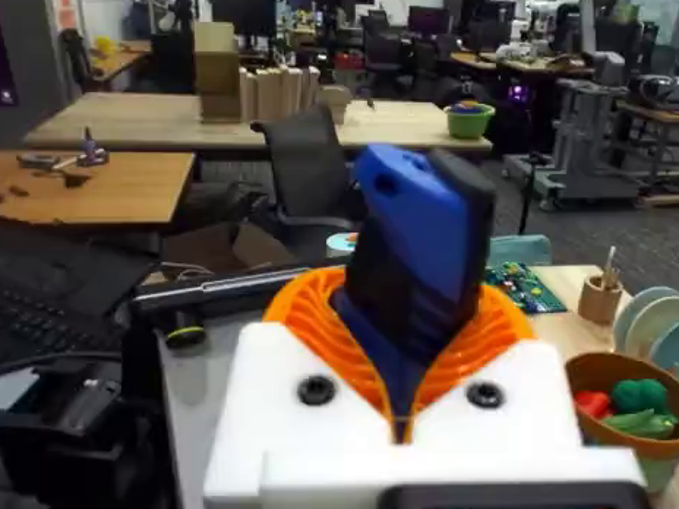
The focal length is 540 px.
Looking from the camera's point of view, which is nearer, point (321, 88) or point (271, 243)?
point (271, 243)

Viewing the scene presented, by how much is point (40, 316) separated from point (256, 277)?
569 millimetres

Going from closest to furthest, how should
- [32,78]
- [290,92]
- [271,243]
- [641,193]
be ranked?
[271,243] → [290,92] → [32,78] → [641,193]

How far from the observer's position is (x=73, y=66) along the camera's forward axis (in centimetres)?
296.2

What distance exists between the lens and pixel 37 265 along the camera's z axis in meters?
0.864

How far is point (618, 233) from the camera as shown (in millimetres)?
3445

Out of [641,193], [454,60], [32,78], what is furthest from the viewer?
[454,60]

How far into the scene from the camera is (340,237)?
0.872 m

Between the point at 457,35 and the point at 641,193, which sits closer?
the point at 641,193

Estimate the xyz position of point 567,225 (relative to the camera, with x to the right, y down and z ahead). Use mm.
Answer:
(1550, -194, 3533)

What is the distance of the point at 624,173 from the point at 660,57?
1.832 m

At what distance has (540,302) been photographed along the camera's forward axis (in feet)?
2.846

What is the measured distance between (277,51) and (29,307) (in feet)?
15.216

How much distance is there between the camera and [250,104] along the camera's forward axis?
2.396 meters

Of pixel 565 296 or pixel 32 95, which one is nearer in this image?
pixel 565 296

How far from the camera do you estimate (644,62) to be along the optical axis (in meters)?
4.302

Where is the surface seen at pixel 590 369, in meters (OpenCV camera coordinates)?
(0.284, 0.131, 0.587)

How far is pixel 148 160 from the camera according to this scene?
1.834 meters

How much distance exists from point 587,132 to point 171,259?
3.621 meters

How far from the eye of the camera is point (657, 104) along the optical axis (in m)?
3.791

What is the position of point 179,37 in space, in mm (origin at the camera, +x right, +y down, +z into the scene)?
(-1391, -1902, 4786)

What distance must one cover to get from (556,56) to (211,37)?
3245 mm

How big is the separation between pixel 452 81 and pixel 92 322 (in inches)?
183.88
